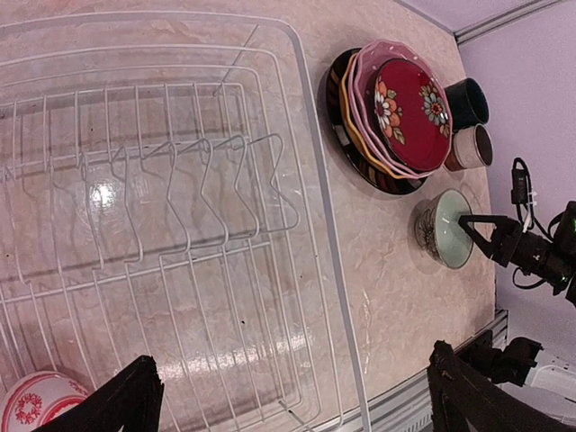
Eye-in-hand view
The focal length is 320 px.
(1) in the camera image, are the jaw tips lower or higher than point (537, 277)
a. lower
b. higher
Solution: a. lower
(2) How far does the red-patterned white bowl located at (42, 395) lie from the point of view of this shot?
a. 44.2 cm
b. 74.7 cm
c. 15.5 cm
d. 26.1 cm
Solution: c. 15.5 cm
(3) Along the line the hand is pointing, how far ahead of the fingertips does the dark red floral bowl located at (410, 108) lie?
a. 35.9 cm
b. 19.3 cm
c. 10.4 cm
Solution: a. 35.9 cm
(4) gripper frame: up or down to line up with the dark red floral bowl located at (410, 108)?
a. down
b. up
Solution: b. up
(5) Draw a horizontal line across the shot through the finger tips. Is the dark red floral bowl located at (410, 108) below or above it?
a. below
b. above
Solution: b. above
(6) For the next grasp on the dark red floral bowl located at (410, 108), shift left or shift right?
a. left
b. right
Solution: b. right
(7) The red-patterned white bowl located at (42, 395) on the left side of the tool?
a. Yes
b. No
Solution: a. Yes
